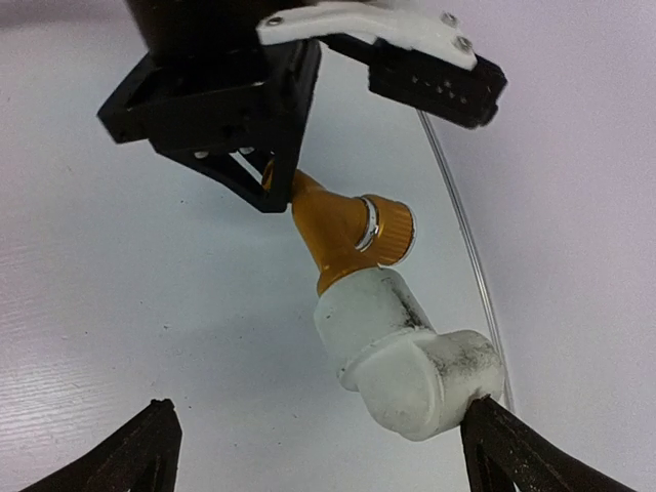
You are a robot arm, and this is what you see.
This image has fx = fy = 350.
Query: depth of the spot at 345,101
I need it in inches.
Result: 18 inches
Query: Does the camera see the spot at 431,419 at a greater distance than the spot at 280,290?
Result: No
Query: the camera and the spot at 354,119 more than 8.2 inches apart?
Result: Yes
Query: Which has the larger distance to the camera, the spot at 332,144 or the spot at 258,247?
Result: The spot at 332,144
